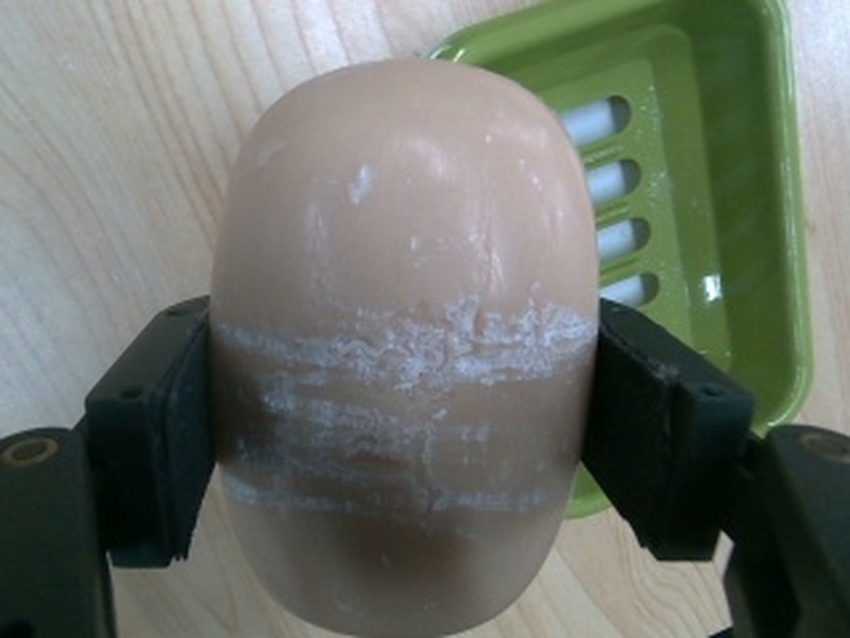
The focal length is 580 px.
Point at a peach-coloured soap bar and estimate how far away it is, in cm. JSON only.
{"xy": [402, 338], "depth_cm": 7.2}
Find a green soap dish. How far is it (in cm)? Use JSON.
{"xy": [668, 65], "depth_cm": 15.3}
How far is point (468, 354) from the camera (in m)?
0.07
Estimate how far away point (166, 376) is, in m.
0.07
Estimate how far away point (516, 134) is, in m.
0.07
